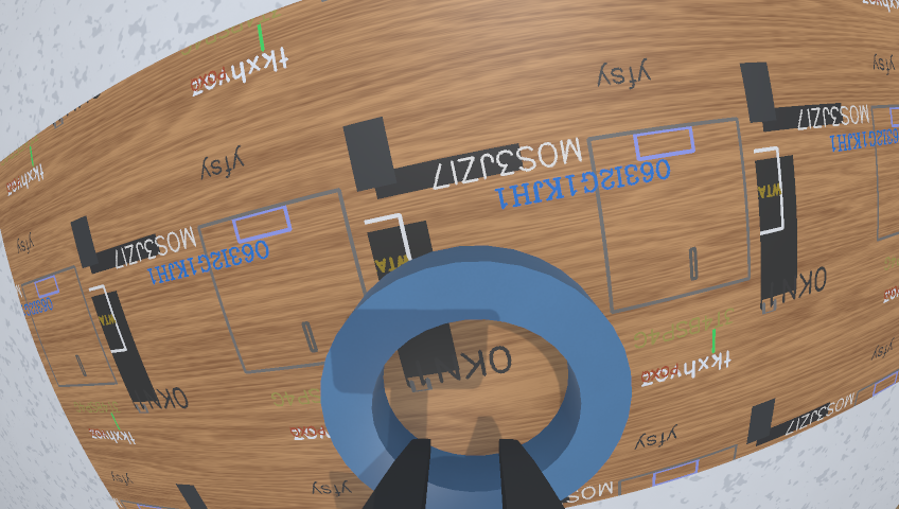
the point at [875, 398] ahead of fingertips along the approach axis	4 centimeters.
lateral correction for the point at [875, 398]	Right.
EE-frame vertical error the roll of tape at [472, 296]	Up 4 centimeters.
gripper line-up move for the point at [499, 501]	Right 2 centimeters, then down 5 centimeters.
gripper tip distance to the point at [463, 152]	10 centimeters.
